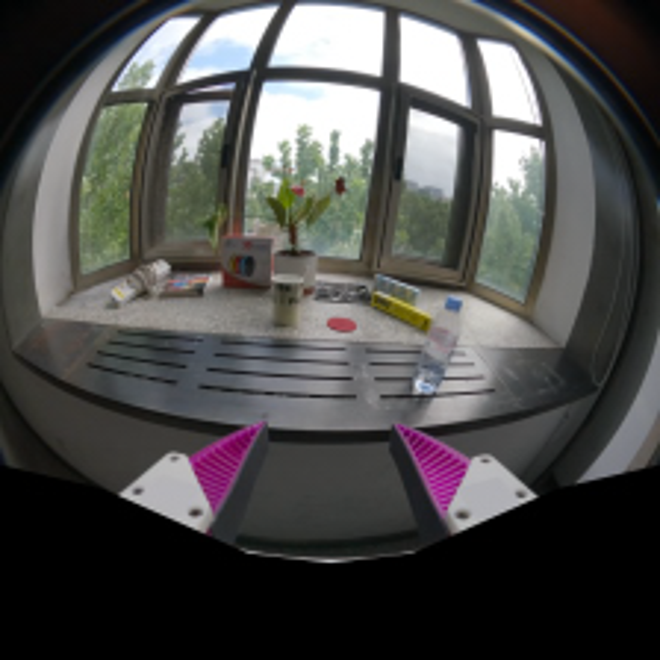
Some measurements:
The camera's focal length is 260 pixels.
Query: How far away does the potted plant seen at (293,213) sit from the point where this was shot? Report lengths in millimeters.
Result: 930
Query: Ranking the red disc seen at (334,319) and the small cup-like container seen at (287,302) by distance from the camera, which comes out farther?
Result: red disc
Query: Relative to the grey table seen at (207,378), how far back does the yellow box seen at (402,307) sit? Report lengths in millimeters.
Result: 363
